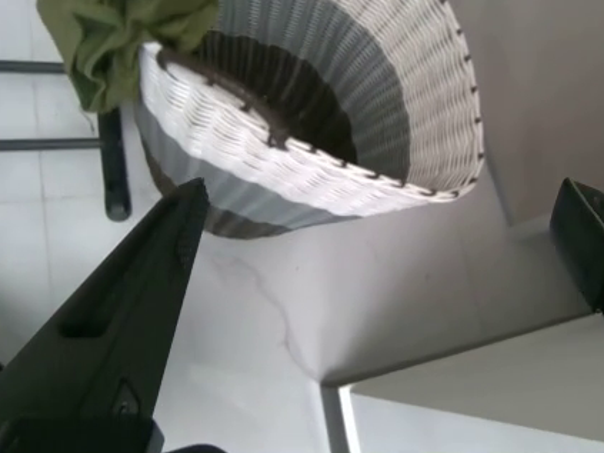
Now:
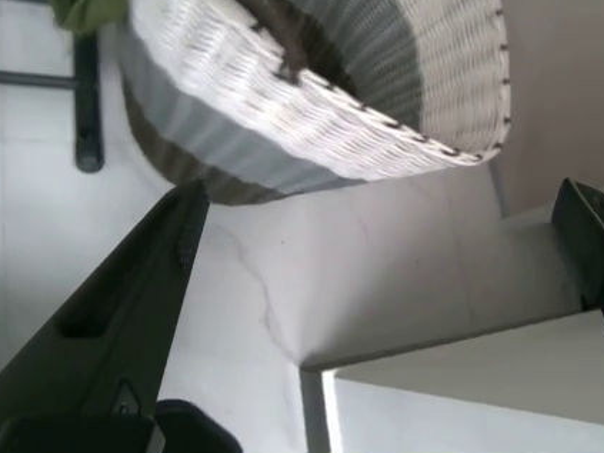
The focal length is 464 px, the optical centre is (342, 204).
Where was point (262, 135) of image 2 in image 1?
[263, 186]
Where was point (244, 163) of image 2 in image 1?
[252, 207]
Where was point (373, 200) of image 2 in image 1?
[380, 222]
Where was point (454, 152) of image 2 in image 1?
[431, 192]
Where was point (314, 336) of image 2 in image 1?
[333, 354]
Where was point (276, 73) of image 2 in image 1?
[266, 142]
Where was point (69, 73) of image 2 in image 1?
[95, 134]
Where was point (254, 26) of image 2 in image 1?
[243, 107]
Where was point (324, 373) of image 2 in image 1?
[341, 389]
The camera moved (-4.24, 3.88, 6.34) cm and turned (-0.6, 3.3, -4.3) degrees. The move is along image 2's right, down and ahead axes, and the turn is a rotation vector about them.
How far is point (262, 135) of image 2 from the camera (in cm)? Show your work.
In image 1: (263, 186)
Lens distortion: small
Corrected for the turn = (263, 186) rotated by (0.6, -3.3, 4.3) degrees = (237, 174)
Disparity in y = 174 - 135 = 39 px
Pixels from centre = 174 - 204 = -30 px
Depth = (focal length · move down - pixels from centre · move ahead) / disparity = (464 · 3.88 - (-30) · 6.34) / 39 = (1800.32 - (-190.2)) / 39 = 1990.52 / 39 = 51.0 cm
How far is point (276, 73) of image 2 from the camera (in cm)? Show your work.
In image 1: (266, 142)
Lens distortion: small
Corrected for the turn = (266, 142) rotated by (0.6, -3.3, 4.3) degrees = (243, 130)
Disparity in y = 130 - 73 = 57 px
Pixels from centre = 130 - 204 = -74 px
Depth = (focal length · move down - pixels from centre · move ahead) / disparity = (464 · 3.88 - (-74) · 6.34) / 57 = (1800.32 - (-469.16)) / 57 = 2269.48 / 57 = 39.8 cm
